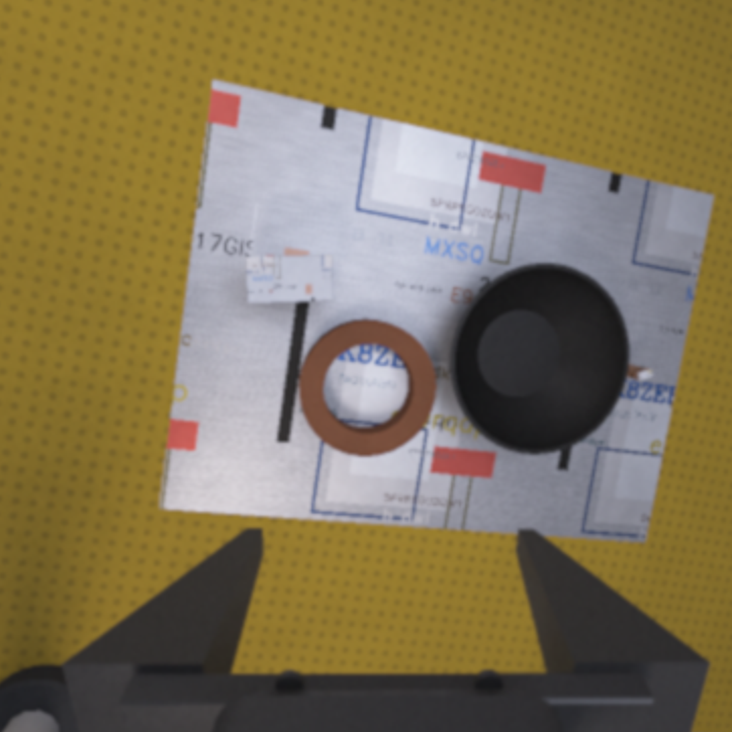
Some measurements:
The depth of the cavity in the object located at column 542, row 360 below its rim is 5 cm.
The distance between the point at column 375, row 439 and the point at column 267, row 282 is 16 cm.
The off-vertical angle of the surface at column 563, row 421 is 36°.
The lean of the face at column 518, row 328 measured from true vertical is 90°.
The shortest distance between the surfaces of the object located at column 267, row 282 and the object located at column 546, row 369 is 10 cm.
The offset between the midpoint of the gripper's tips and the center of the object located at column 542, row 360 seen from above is 18 cm.
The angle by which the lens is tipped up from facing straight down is 11°.
